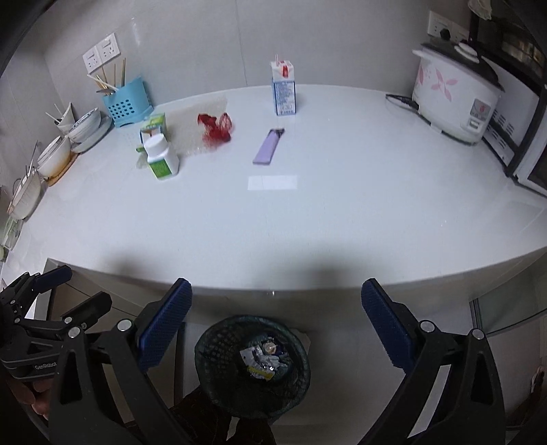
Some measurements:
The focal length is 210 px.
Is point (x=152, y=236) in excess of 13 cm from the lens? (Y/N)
Y.
